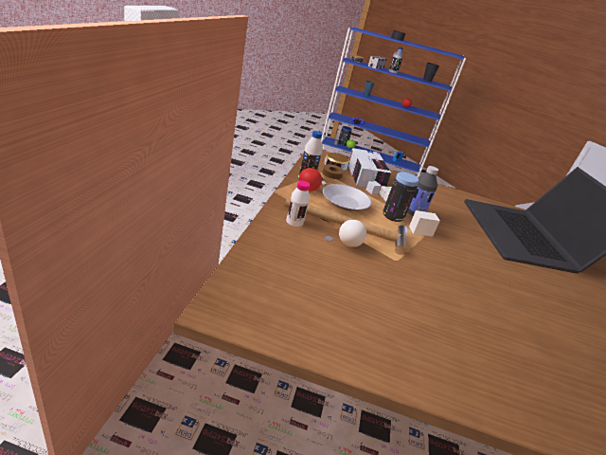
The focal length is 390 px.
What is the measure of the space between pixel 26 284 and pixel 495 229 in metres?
1.199

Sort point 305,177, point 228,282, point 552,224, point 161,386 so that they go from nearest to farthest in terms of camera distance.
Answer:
point 228,282, point 305,177, point 552,224, point 161,386

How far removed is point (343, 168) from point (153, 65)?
0.677 m

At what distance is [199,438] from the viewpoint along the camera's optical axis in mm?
1254

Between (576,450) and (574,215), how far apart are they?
80.3 centimetres

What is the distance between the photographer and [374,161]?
1.322 m

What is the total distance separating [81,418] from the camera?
1083mm

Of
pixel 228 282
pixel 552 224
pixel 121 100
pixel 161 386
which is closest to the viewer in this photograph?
pixel 228 282

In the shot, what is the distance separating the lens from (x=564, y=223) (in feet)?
3.983

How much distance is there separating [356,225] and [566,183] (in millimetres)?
824

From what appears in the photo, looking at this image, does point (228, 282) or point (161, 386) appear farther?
point (161, 386)

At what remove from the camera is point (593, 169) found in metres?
2.222

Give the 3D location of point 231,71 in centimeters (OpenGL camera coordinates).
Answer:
(-24.5, 53.3, -135.1)

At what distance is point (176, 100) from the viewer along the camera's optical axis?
105.4 centimetres

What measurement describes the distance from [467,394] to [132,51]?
0.917 m

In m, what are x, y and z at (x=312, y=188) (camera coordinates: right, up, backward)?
(0.029, 0.115, -1.152)

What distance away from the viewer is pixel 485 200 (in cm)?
141.4

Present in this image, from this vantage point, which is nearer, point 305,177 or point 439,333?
point 439,333

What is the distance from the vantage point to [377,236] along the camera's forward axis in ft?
3.391

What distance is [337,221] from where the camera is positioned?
1038 millimetres

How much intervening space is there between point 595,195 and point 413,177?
0.574 m

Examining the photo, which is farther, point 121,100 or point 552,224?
point 552,224

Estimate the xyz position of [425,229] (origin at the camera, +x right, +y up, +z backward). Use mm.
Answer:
(338, -7, -1088)
